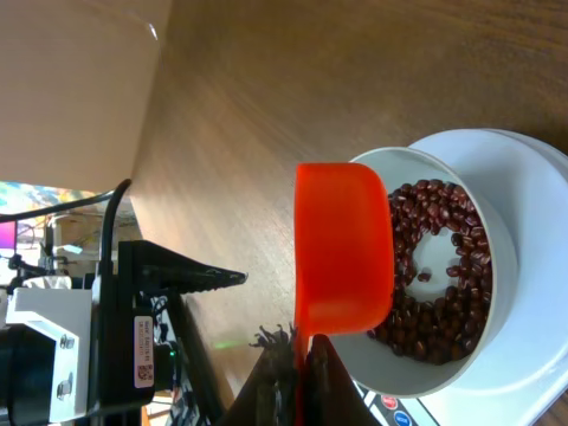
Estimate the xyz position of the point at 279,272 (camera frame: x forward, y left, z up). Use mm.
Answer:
(411, 3, -64)

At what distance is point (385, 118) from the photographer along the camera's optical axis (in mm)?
303

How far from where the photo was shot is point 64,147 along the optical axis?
2.891ft

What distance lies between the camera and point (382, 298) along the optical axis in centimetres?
10.2

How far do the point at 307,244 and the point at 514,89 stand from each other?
0.638 ft

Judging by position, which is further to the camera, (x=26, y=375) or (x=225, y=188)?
(x=225, y=188)

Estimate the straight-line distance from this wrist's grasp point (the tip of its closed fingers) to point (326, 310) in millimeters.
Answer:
12

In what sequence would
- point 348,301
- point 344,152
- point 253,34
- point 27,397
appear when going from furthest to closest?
point 253,34, point 344,152, point 27,397, point 348,301

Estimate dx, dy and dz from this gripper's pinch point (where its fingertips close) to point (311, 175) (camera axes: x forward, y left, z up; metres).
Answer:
(0.015, -0.003, 0.045)

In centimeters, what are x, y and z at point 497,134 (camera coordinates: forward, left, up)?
(18.9, -11.0, 4.0)

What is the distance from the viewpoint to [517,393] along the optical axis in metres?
0.185

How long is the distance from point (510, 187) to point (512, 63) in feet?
0.310

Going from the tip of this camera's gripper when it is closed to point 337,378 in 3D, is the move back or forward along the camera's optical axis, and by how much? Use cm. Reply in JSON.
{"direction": "back", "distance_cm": 2.6}

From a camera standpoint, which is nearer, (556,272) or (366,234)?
(366,234)

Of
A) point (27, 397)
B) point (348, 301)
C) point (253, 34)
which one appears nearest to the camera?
point (348, 301)

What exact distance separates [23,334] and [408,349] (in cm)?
21.8

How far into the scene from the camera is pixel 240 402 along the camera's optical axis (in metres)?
0.062

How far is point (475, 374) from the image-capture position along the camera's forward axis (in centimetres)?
19.0

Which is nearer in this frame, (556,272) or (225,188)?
(556,272)

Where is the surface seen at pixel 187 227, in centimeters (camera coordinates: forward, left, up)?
(64.4, 15.7, -2.4)

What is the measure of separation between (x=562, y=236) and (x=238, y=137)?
16.24 inches

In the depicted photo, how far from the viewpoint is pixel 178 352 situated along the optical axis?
1.844 ft

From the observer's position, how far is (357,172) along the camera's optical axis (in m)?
0.109

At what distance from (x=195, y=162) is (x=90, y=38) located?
0.386 meters

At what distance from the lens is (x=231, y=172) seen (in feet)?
1.719

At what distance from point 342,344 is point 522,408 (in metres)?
0.094

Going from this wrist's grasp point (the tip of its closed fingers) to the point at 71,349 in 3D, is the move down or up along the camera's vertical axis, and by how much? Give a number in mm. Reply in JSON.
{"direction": "down", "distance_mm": 24}
